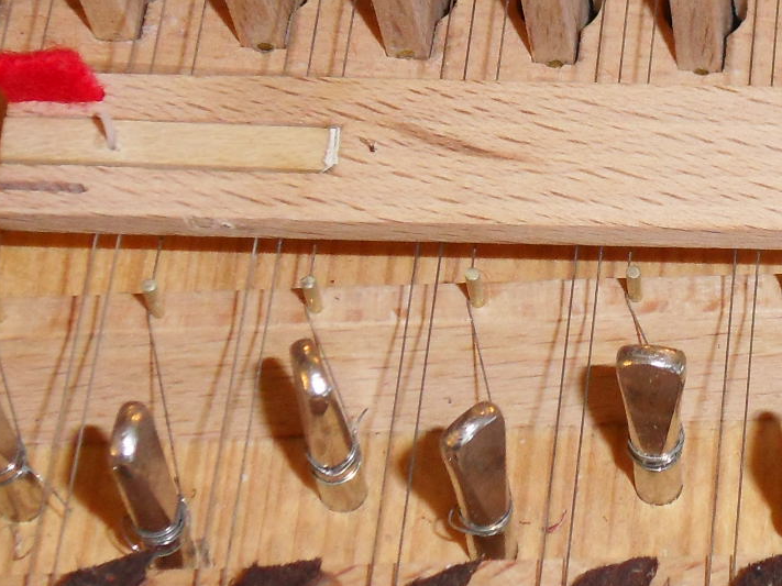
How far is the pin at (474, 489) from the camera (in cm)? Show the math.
Edge pixels: (477, 401), (492, 558)
Physical size: about 1.3 cm
Size in the image = sqrt((492 - 477)^2 + (558 - 401)^2) = 158 px
Focal length: about 3380 px
Distance = focal length * physical size / size in the image = 3380 * 1.3 / 158 = 27.8 cm
